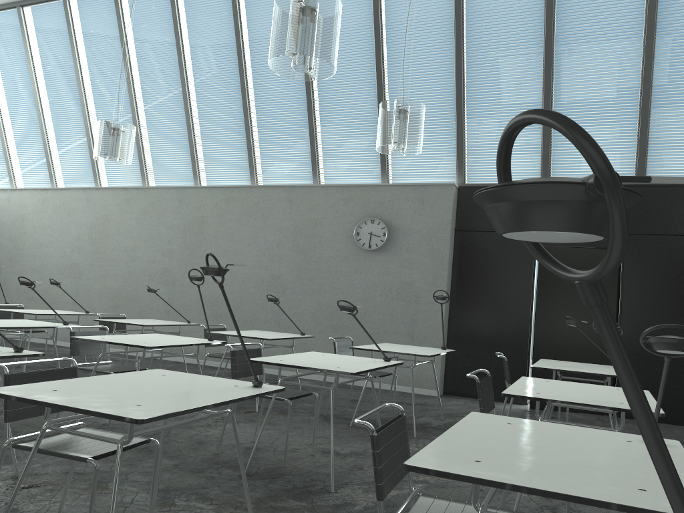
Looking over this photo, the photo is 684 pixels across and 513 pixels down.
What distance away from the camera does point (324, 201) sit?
7.76 meters

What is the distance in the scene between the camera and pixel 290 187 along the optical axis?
800 cm

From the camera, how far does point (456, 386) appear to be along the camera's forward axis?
278 inches

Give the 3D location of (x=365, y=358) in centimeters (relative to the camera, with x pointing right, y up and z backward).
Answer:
(16, -71, -410)

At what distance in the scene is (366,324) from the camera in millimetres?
7341

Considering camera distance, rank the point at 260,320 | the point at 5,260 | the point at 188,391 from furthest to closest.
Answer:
the point at 5,260 → the point at 260,320 → the point at 188,391

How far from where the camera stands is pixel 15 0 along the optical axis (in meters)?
9.34

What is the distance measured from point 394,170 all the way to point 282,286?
2118 millimetres

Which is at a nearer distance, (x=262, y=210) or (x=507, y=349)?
(x=507, y=349)

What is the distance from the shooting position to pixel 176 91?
341 inches

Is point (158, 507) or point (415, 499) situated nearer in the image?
point (415, 499)

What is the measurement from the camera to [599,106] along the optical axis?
6491 mm

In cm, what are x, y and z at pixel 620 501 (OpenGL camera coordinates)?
(61, -54, -130)

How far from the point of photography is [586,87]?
6538 millimetres

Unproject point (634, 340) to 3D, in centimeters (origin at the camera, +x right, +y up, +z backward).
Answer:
(314, -90, -636)

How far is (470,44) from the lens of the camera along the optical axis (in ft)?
22.7

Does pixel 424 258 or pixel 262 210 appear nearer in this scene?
pixel 424 258

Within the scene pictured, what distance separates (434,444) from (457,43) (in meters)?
6.15

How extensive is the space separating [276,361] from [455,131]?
4621 mm

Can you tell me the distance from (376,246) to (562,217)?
693 cm

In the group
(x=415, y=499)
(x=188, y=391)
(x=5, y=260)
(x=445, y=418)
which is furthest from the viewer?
(x=5, y=260)

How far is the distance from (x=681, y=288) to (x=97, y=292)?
7.89 meters

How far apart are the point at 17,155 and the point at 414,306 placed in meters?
7.58
